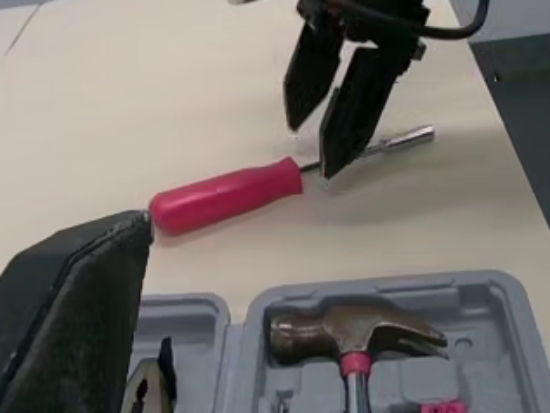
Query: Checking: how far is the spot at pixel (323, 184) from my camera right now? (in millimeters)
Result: About 386 millimeters
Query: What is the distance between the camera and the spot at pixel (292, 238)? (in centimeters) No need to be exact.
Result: About 36 centimeters
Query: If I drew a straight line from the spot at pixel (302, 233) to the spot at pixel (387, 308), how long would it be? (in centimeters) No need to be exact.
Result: About 8 centimeters
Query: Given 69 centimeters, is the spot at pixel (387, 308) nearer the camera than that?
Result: Yes
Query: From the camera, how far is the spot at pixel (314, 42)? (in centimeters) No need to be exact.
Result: About 36 centimeters
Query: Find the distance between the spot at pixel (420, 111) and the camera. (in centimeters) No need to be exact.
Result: About 42 centimeters
